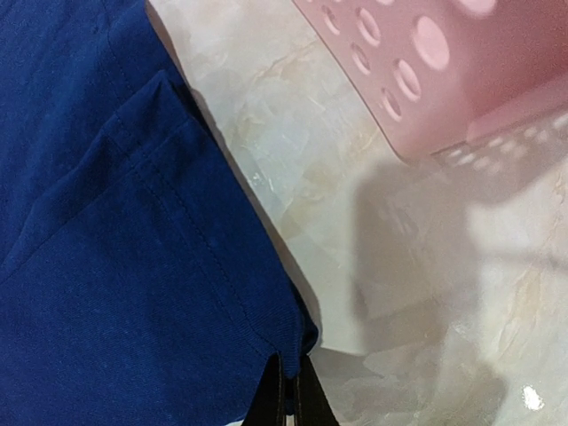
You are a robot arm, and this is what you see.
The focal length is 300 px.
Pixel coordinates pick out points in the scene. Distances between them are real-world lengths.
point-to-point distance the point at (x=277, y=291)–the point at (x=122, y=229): 6 cm.
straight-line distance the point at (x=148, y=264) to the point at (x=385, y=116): 9 cm.
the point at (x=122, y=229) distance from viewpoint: 10 cm.
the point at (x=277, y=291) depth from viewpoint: 10 cm.
